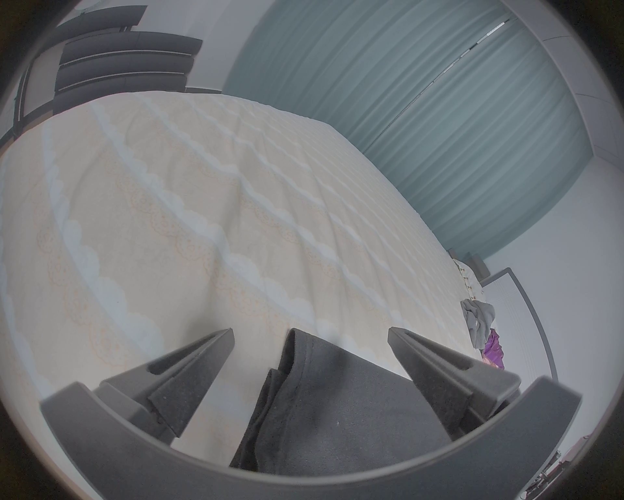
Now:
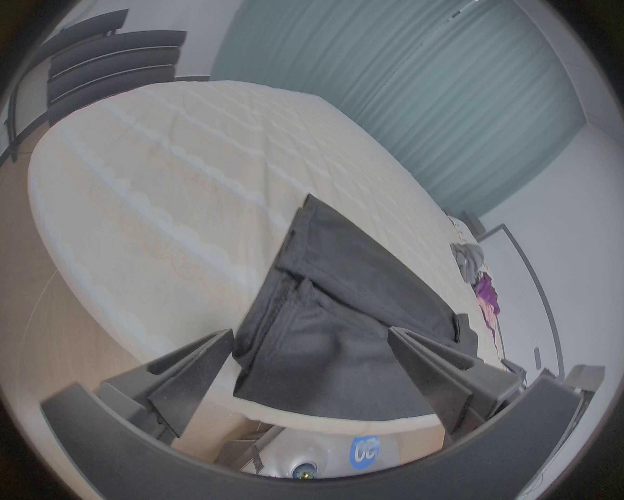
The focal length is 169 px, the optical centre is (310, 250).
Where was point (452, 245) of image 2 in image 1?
[463, 303]
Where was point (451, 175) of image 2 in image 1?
[459, 215]
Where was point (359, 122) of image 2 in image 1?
[368, 156]
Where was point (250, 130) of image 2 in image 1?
[213, 174]
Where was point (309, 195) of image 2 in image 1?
[294, 338]
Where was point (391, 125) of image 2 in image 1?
[401, 160]
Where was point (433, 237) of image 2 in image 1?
[447, 304]
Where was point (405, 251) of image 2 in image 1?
hidden
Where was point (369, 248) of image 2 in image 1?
[383, 400]
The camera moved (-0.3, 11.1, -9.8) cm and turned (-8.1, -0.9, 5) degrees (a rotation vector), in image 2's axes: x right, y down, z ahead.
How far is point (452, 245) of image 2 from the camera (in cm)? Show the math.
Same point in image 1: (463, 303)
Lens distortion: too large to triangulate
Estimated depth ≈ 65.2 cm
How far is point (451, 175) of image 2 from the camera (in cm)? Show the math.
Same point in image 1: (459, 215)
Lens distortion: too large to triangulate
Estimated depth ≈ 126.0 cm
